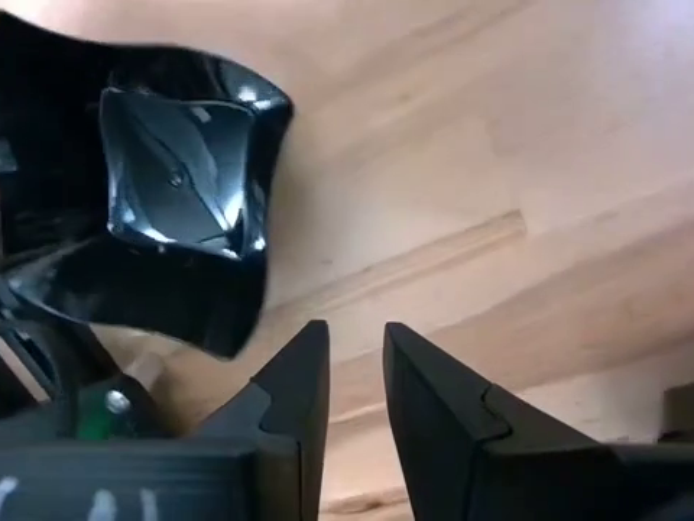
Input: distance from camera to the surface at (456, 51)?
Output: Approximately 13.9 centimeters
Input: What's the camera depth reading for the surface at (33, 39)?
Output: Approximately 12.7 centimeters
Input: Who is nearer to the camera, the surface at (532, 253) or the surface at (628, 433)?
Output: The surface at (532, 253)
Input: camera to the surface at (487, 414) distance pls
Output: Approximately 6.6 centimeters
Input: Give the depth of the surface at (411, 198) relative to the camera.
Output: Approximately 15.7 centimeters
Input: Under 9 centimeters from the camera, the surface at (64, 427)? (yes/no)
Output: No
